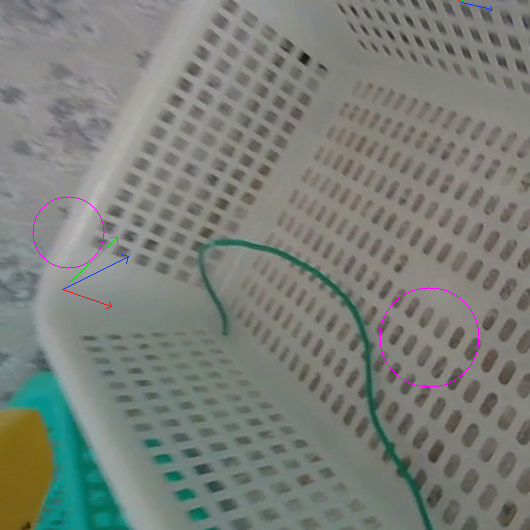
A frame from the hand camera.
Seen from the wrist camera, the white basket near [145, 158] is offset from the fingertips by 10.2cm left.
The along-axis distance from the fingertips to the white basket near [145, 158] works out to 24.4cm.
